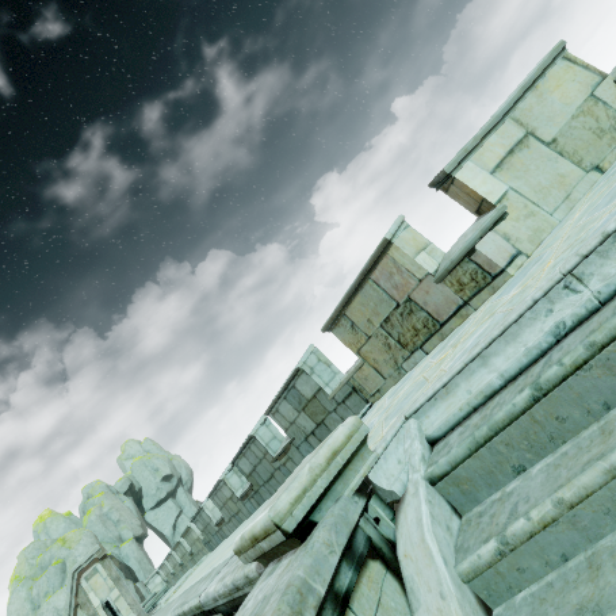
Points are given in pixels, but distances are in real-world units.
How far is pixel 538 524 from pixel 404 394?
3004mm

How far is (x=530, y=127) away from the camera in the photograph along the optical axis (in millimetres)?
5459

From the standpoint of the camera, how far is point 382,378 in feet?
24.0

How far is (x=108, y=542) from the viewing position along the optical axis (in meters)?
36.9

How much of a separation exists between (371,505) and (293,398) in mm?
6265

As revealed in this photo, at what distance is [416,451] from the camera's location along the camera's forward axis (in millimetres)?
3083

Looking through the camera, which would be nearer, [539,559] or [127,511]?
[539,559]

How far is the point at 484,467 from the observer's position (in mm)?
2736

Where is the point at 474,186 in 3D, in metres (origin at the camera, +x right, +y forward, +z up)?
(2.06, 5.42, 1.55)

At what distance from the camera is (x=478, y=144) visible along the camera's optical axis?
5.48 m

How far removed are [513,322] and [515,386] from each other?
38 centimetres

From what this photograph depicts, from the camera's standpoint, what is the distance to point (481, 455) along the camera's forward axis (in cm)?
272

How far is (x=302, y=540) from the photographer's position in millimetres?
2655

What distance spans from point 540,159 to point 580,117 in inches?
26.7

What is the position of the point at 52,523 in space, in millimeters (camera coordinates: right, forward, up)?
(-22059, 38039, -18209)

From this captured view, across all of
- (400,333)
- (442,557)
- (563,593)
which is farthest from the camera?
(400,333)

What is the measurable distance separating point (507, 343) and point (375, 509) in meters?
1.35

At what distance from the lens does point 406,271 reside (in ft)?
19.5

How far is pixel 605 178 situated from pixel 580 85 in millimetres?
1380

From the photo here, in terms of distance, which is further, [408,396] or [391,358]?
[391,358]

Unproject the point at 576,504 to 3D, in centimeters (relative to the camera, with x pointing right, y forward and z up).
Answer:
(121, 218, -87)

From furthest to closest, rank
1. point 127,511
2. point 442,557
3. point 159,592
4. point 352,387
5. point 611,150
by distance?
point 127,511 → point 159,592 → point 352,387 → point 611,150 → point 442,557

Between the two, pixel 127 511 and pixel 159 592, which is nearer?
pixel 159 592
